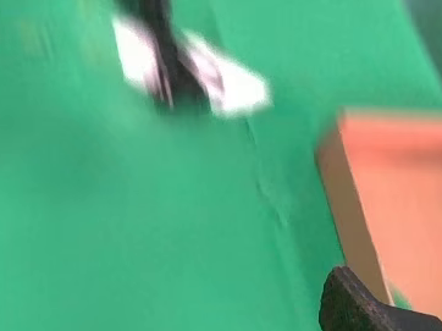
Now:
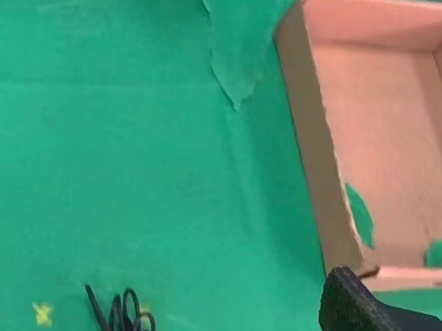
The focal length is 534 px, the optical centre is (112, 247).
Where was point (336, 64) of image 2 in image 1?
[375, 181]
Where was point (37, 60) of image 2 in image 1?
[101, 185]
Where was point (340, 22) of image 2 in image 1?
[375, 142]
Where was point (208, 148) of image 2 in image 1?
[258, 261]
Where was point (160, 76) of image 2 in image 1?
[212, 195]
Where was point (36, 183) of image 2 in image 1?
[102, 297]
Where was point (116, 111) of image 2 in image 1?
[173, 229]
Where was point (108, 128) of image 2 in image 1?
[166, 245]
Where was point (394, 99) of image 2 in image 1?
[434, 209]
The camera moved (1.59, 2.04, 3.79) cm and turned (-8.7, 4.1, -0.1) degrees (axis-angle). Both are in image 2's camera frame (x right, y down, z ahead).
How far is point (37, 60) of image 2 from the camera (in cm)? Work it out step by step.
Match in image 1: (101, 185)
Lens distortion: small
Without the rotation = (101, 185) rotated by (8.7, -4.1, 0.1) degrees = (62, 100)
Parallax in y = 100 − 60 = 40 px
Pixels from centre = 100 − 247 = -147 px
Depth = (focal length × move down − pixels from centre × move ahead) / parallax = (534 × 2.04 − (-147) × 3.79) / 40 = (1089.36 − (-557.13)) / 40 = 1646.49 / 40 = 41.2 cm
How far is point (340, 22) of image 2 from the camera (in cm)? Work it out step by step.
Match in image 1: (375, 142)
Lens distortion: small
Without the rotation = (375, 142) rotated by (8.7, -4.1, 0.1) degrees = (339, 60)
Parallax in y = 60 − 22 = 38 px
Pixels from centre = 60 − 247 = -187 px
Depth = (focal length × move down − pixels from centre × move ahead) / parallax = (534 × 2.04 − (-187) × 3.79) / 38 = (1089.36 − (-708.73)) / 38 = 1798.09 / 38 = 47.3 cm
